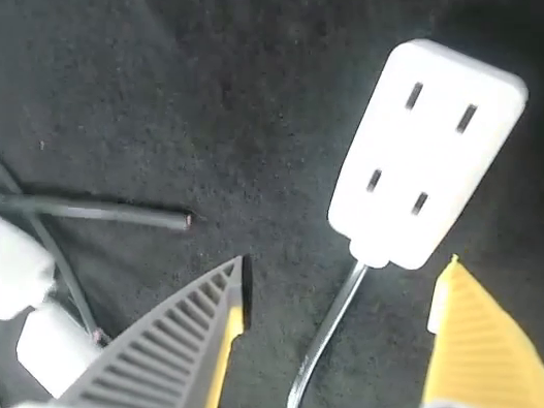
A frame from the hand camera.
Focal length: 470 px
(1) Of the two, the spot at pixel (275, 330) and the white outlet block at (427, 153), which is closest to the camera?
Solution: white outlet block at (427, 153)
(2) distance camera the spot at pixel (101, 5)
Report lengths in inches. No need to be exact. Just the number.
Solution: 7
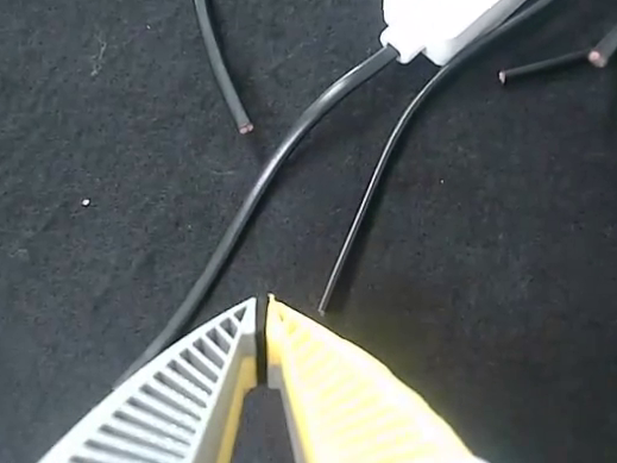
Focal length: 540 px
(3) distance camera the spot at pixel (435, 166)
Report lengths in inches. No need to be exact. Just the number.
Solution: 6
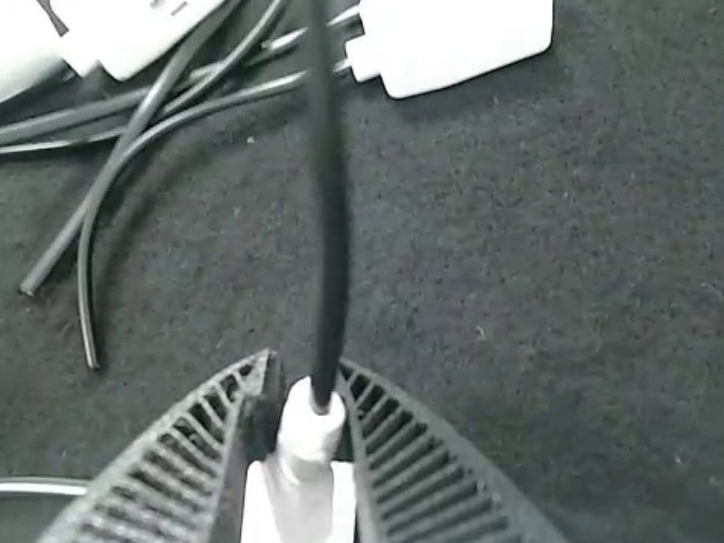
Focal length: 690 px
(4) distance camera the spot at pixel (64, 501)
Report lengths in inches. No need to be exact. Just the number.
Solution: 6
